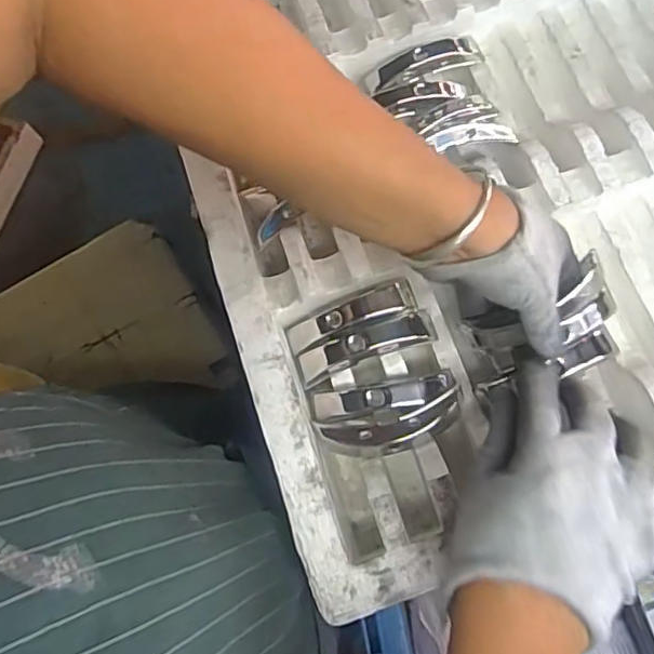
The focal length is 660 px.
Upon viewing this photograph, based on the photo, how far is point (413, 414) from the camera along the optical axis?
1.308ft

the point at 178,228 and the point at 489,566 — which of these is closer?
the point at 489,566

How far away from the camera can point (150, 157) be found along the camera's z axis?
1.46m

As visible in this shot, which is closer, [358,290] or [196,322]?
[358,290]

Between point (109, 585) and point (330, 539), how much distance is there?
0.17 metres

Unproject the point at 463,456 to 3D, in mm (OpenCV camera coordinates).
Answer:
(82, 76, 398)

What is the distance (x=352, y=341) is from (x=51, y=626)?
0.24m

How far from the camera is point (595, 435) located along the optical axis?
315 millimetres

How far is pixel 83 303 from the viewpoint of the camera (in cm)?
83.9

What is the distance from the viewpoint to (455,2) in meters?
0.46

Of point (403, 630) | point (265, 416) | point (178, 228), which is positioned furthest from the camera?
point (178, 228)

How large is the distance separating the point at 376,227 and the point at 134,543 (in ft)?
0.55

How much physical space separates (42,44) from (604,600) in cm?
32.7

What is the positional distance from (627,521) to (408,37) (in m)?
0.35

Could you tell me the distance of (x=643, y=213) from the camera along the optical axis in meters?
0.44

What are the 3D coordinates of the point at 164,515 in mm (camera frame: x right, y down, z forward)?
(-64, 74, 275)

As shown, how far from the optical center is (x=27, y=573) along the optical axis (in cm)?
21.0

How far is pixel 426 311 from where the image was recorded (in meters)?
0.43

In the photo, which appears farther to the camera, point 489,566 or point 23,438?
point 489,566

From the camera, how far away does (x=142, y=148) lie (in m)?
1.47

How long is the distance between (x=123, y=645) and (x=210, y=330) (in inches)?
24.04

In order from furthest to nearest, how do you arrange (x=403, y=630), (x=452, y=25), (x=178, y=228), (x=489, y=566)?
(x=178, y=228)
(x=403, y=630)
(x=452, y=25)
(x=489, y=566)

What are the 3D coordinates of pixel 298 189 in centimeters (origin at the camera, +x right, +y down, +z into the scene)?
(-1.3, -6.4, 30.1)
